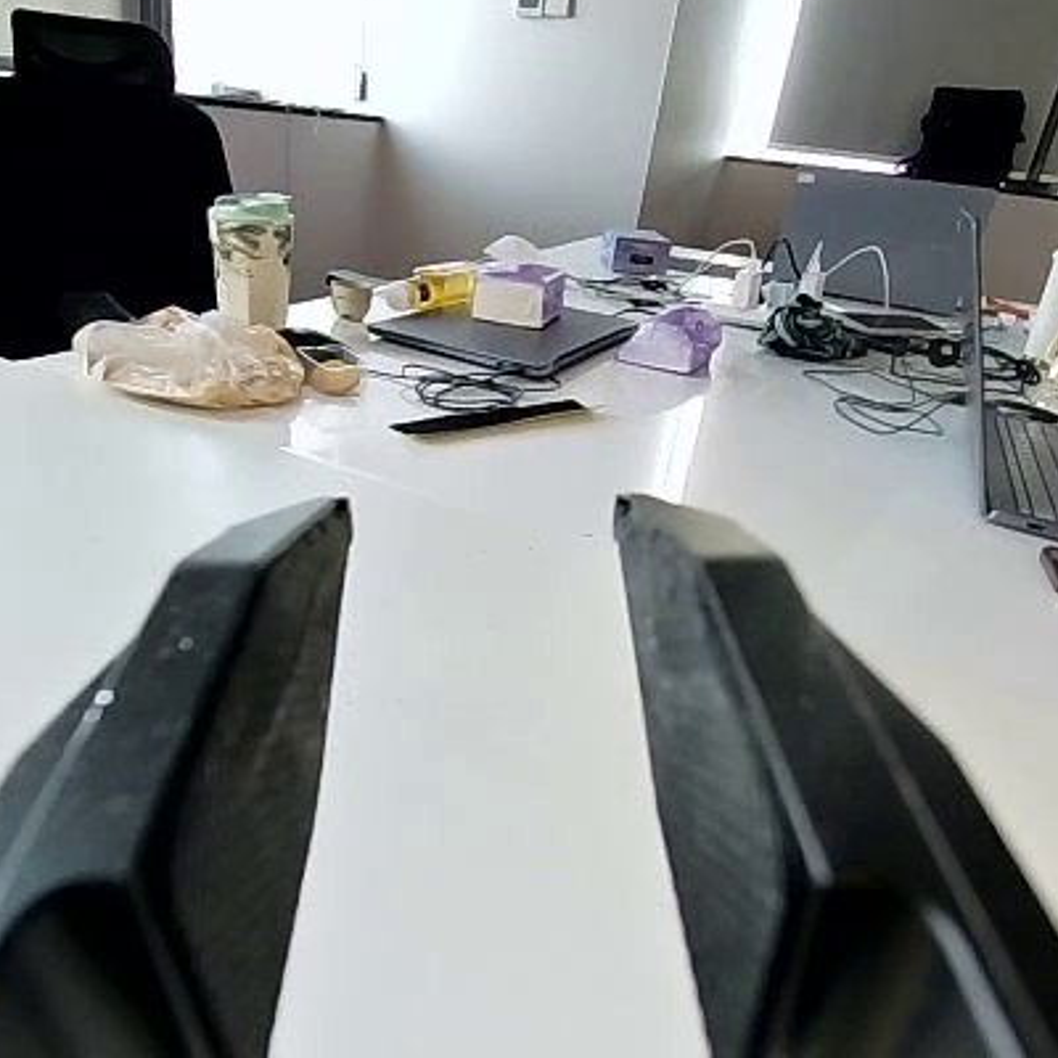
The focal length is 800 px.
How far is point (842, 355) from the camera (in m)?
1.034
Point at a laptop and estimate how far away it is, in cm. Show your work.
Position in the image: (443, 331)
Opposite edges: (403, 343), (614, 343)
Size in pixels = 614 − 403 = 211 px
Physical size ≈ 25.2 cm
Distance = focal length × physical size / size in pixels = 800 × 25.2 / 211 = 95.5 cm
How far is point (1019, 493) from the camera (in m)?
0.649
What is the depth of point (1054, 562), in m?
0.557
